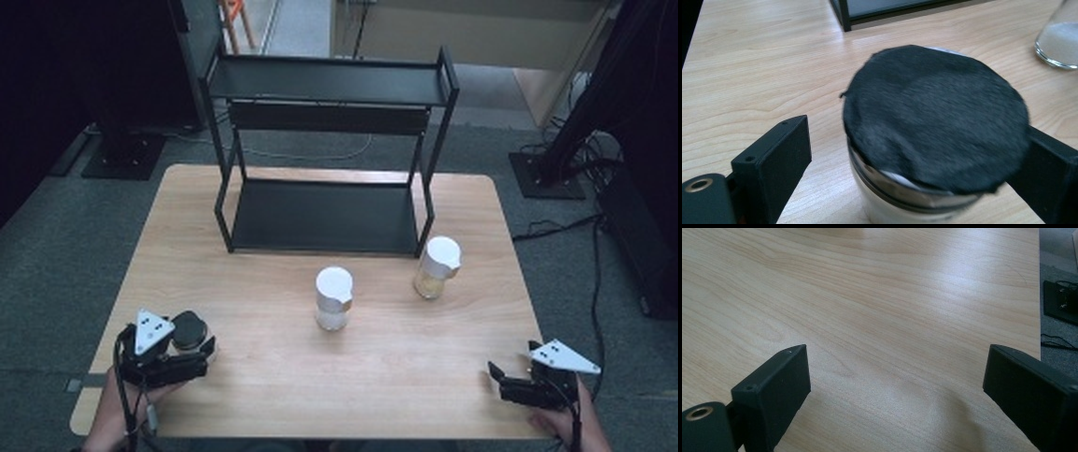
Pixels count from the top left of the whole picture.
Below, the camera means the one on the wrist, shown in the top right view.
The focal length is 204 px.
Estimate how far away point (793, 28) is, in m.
0.274
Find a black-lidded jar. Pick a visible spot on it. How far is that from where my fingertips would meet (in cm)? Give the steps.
Where the fingertips would meet: at (897, 125), depth ≈ 11.4 cm
Black-lidded jar: at (925, 154), depth ≈ 5.1 cm
Ahead = object depth - fingertip depth = 5.1 - 11.4 = -6.3 cm
Right of the fingertips ≈ 0.2 cm
Down from the fingertips ≈ 0.3 cm
Total distance = sqrt(ahead^2 + right^2 + down^2) = sqrt((-6.3)^2 + 0.2^2 + 0.3^2) = 6.3 cm
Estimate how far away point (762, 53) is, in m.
0.244
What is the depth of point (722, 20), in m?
0.290
